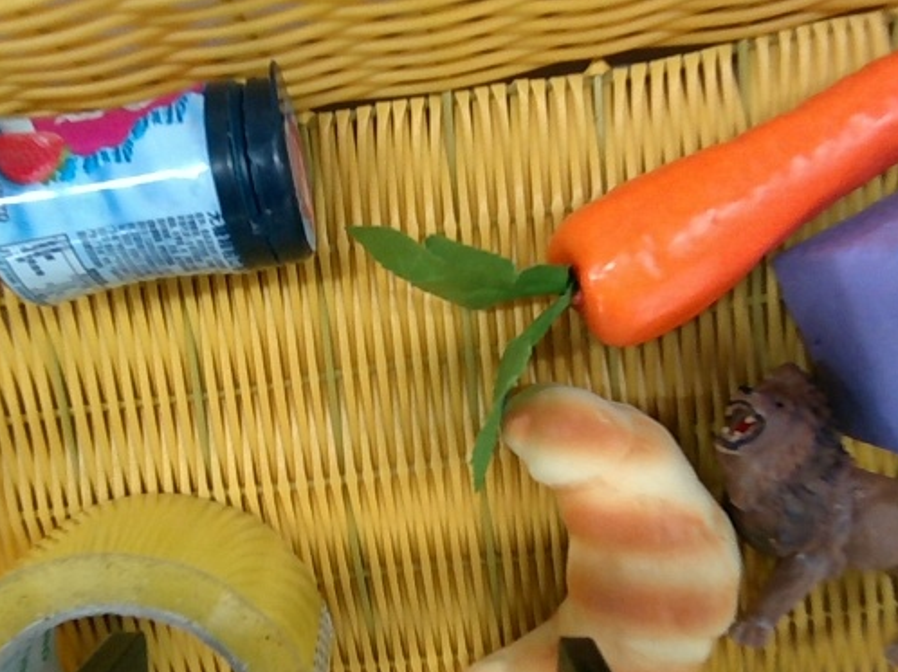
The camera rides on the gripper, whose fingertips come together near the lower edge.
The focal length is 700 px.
What advance is still needed to bring the fingertips level with the tape located at x=296, y=631? Answer in mm.

Approx. 33 millimetres

Give the straight-line distance between the toy lion located at x=835, y=505 and the tool tip. Answer in mm.

Approx. 139 millimetres

In gripper terms, how much left/right and up/down until the tool tip points at the toy croissant located at x=628, y=568? Answer in mm.

73 millimetres right and 9 millimetres up

How far is the tape located at x=296, y=631 displaced sideways from the gripper fingers? Answer in mm.

20 millimetres left

How far is the toy croissant located at x=628, y=568 in front of your fingers, counting only the gripper's forward direction? Answer in mm.

Approx. 30 millimetres

